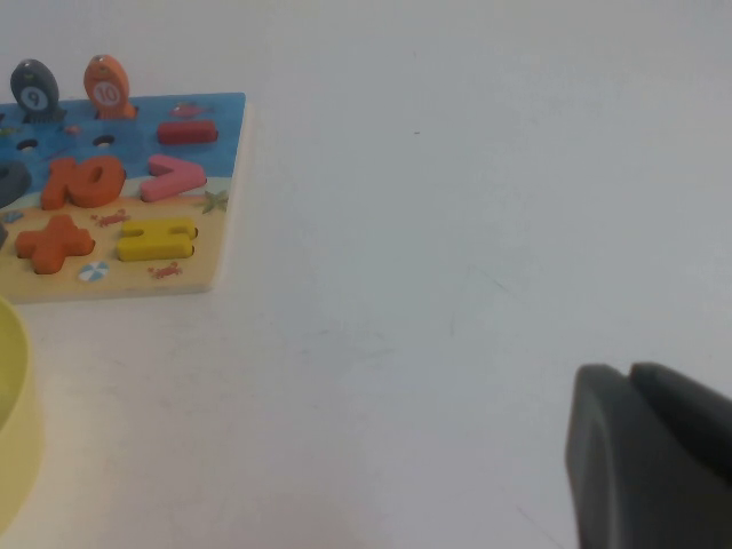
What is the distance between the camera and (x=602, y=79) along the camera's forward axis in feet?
1.48

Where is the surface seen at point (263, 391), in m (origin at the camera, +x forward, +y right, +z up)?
(0.289, -0.039, -0.046)

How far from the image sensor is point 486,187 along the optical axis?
38.0 cm

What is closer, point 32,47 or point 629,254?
point 629,254

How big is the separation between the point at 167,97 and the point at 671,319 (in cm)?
34.2

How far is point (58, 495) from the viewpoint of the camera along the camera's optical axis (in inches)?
10.38

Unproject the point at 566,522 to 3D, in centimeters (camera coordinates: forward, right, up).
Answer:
(18.0, 5.4, -6.2)

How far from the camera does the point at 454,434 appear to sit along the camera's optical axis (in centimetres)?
26.3

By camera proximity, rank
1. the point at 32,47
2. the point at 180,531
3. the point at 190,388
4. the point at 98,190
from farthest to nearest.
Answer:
the point at 32,47 > the point at 98,190 > the point at 190,388 > the point at 180,531

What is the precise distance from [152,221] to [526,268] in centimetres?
19.3

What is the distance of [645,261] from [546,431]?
0.11m

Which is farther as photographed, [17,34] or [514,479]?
[17,34]

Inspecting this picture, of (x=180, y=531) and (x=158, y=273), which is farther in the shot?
(x=158, y=273)

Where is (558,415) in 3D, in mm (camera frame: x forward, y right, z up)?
(264, 77, -51)

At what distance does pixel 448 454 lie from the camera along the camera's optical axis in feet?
0.84

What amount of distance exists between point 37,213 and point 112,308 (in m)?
0.09

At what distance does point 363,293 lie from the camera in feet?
1.07

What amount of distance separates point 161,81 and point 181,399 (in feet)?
0.94

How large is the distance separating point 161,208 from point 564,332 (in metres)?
0.22

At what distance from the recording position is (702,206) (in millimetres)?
352

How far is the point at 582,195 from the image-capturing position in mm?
366

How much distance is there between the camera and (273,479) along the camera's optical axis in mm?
256

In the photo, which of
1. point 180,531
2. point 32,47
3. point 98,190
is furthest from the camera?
point 32,47
